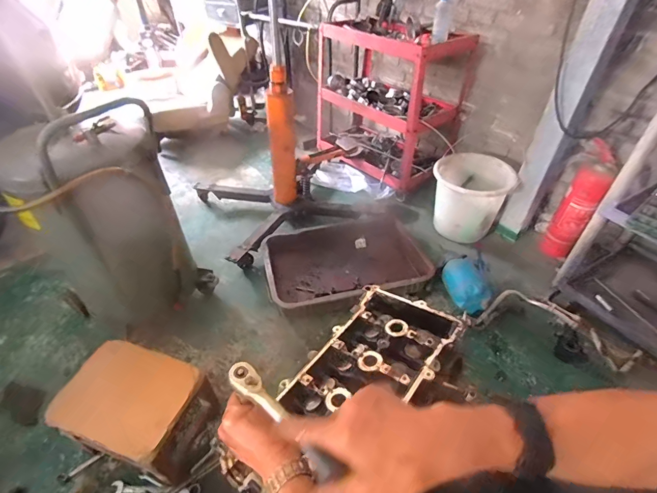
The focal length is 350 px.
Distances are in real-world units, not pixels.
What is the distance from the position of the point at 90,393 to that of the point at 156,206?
2.130 ft

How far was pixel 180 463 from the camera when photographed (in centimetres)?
91.3

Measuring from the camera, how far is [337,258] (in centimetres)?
154.0

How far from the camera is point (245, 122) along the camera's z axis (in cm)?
236.2

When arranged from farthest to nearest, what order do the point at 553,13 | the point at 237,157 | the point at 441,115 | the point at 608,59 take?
the point at 237,157, the point at 441,115, the point at 553,13, the point at 608,59

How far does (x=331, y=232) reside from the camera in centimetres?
158.0

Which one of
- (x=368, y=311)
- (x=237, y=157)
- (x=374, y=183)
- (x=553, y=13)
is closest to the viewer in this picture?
(x=368, y=311)

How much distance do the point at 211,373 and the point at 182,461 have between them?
0.26 meters

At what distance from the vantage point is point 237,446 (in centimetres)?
40.6

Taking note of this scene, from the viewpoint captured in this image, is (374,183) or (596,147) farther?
(374,183)

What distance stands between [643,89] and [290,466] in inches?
60.20

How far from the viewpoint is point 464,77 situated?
1.63 metres

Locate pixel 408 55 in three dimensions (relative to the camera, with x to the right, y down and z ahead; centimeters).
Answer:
(30.9, -73.9, 134.4)

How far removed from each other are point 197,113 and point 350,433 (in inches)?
90.32

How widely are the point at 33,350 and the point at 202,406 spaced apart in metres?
0.81

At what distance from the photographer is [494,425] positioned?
0.943 feet

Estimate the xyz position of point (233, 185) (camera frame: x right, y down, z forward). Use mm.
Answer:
(-507, -326, 1860)

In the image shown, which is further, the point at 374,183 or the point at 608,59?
the point at 374,183

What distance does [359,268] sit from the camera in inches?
60.79

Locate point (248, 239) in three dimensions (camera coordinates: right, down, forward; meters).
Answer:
(-0.336, -0.029, 1.454)

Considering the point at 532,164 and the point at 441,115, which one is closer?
the point at 532,164

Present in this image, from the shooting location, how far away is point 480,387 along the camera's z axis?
1.08 metres

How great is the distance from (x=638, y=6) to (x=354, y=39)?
40.03 inches
